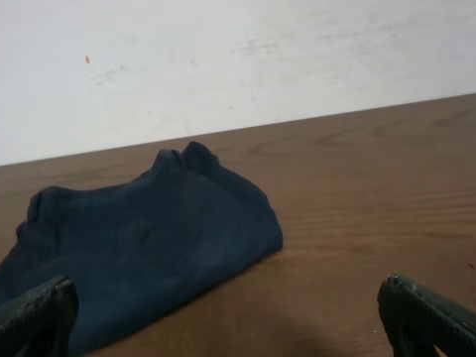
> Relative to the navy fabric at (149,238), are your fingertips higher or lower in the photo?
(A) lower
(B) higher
A
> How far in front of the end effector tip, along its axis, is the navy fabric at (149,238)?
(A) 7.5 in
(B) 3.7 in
A
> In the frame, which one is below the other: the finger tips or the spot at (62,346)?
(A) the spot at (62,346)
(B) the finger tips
A
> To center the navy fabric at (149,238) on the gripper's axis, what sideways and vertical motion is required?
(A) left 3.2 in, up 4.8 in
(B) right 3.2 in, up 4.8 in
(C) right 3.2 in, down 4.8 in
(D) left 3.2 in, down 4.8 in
D
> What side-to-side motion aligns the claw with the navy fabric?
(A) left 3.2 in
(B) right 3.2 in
A
